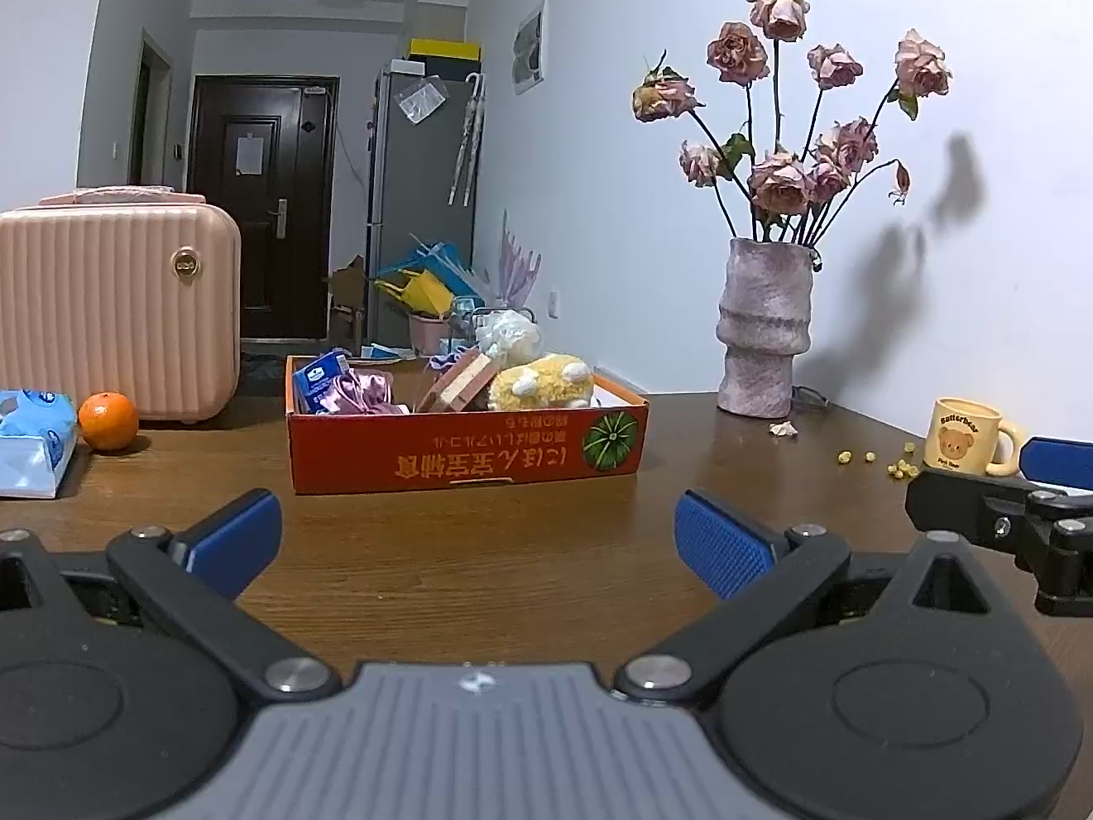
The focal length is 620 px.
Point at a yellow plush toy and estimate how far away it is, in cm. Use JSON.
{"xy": [558, 381], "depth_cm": 55.9}
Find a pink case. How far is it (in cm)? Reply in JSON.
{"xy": [103, 292], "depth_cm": 55.8}
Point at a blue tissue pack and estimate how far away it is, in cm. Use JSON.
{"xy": [16, 448], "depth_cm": 39.2}
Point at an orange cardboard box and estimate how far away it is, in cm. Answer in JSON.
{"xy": [380, 453], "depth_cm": 50.1}
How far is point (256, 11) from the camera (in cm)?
404.8
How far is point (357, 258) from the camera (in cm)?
459.3
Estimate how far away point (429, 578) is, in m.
0.384
